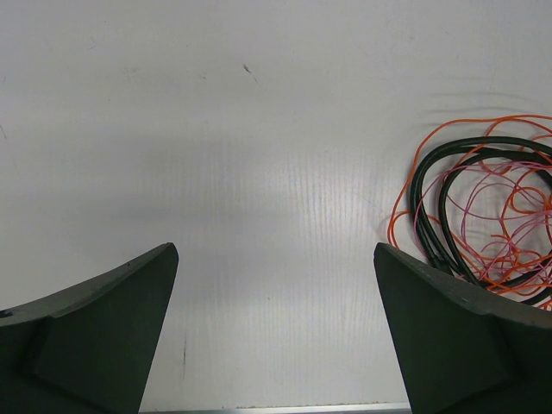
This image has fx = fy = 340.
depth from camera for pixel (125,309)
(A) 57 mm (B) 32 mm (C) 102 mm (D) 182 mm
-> C
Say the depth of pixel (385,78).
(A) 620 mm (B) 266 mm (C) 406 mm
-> B
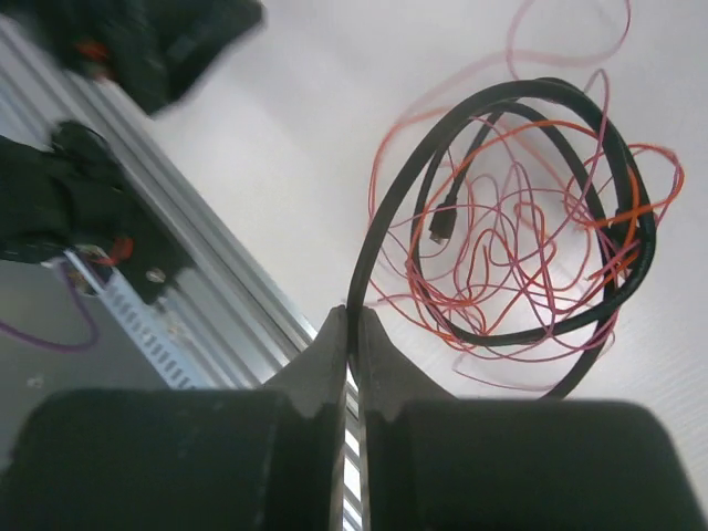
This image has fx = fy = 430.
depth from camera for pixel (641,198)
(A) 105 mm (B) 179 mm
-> B
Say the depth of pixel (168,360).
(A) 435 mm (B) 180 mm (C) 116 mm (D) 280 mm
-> A
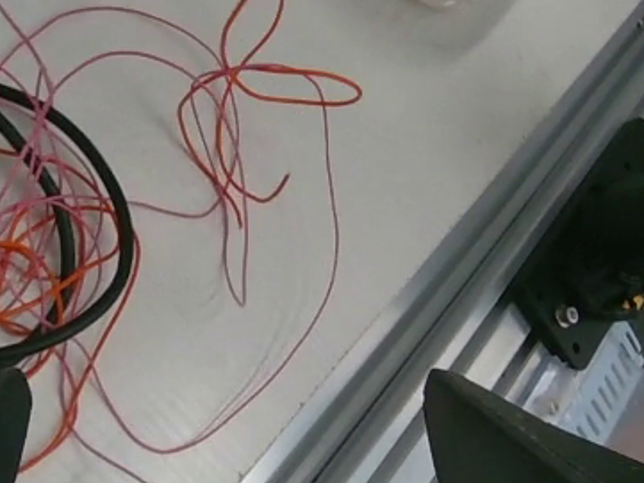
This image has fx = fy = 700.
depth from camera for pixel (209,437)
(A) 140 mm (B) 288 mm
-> B
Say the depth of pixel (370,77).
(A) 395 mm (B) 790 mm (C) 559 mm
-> A
